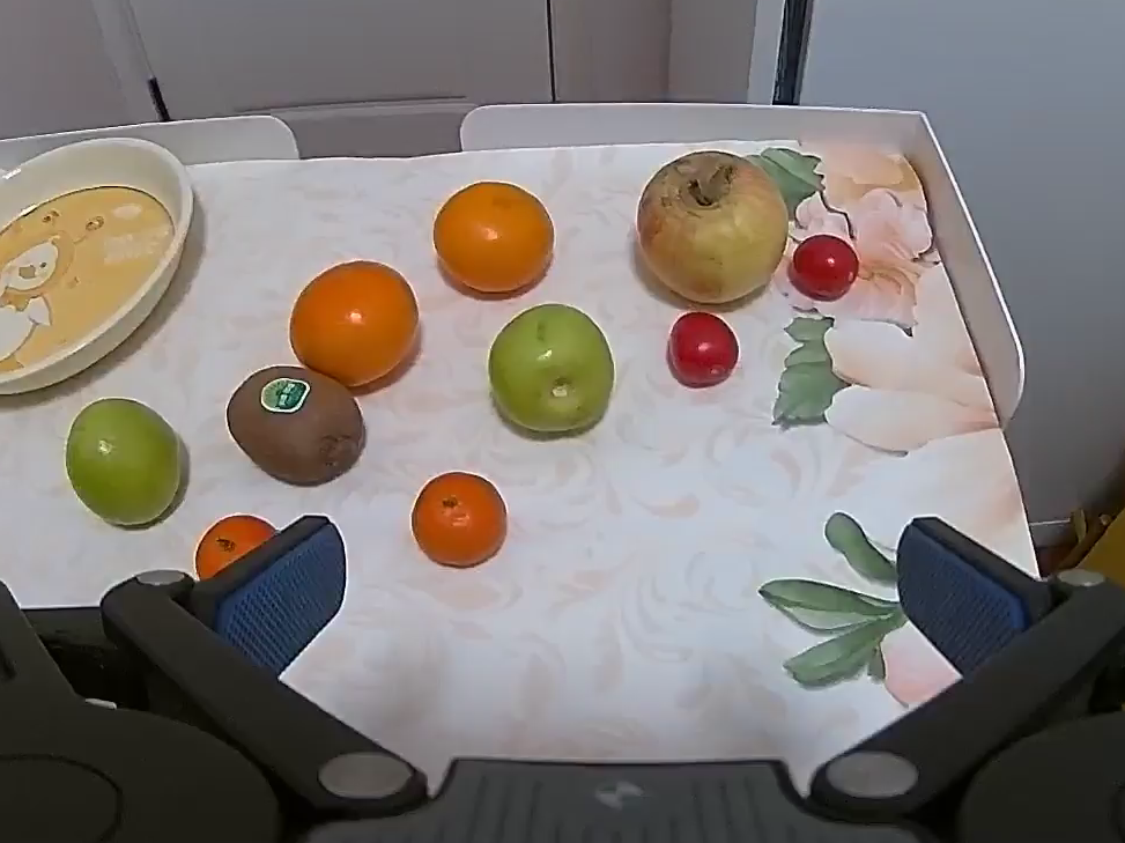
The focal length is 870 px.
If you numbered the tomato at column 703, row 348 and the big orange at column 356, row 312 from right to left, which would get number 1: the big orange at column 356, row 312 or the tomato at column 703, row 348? the tomato
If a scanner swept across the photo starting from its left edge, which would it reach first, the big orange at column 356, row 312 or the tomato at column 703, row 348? the big orange
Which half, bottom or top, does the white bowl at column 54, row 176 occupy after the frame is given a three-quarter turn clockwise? bottom
